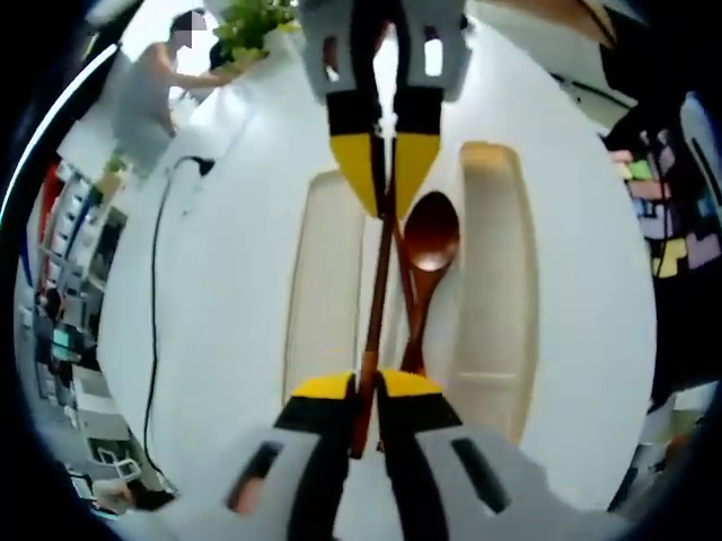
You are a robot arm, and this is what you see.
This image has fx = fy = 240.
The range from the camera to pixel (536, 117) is 0.18 m.
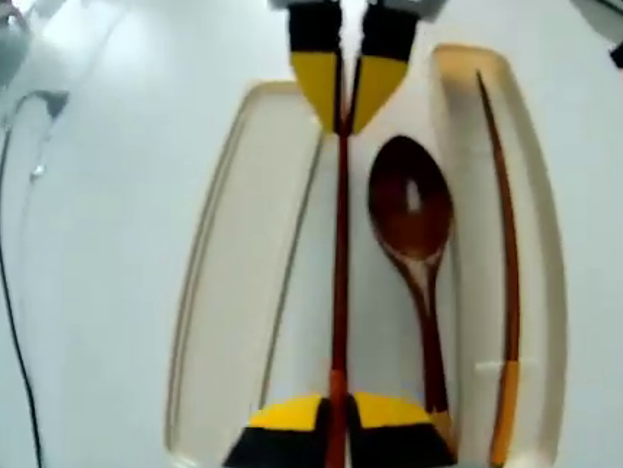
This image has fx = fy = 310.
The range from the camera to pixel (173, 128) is 0.19 m.
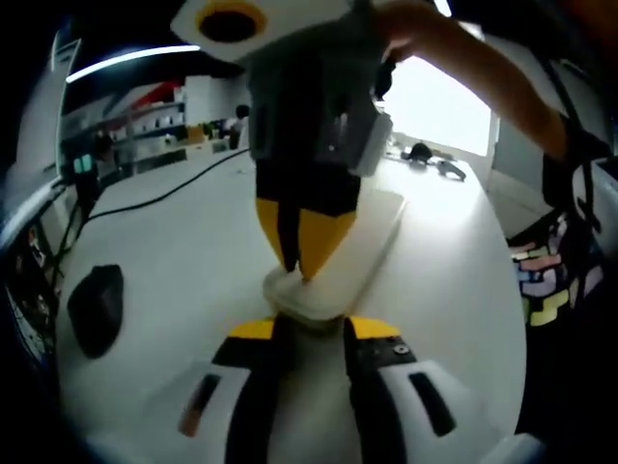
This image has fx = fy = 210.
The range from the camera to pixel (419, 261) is 0.19 m.
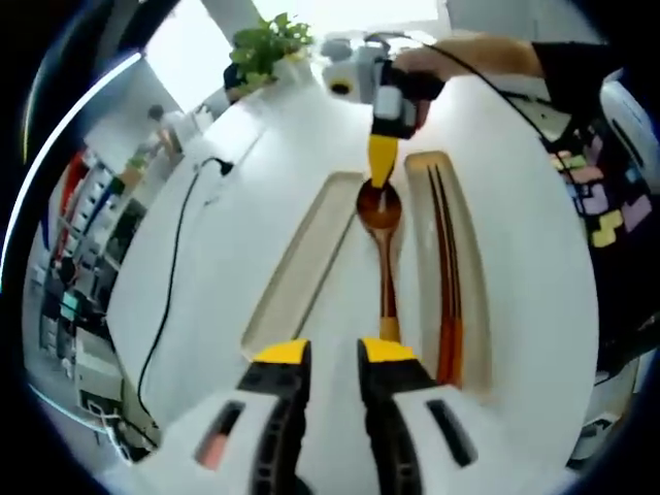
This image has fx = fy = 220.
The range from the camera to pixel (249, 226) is 0.29 m.
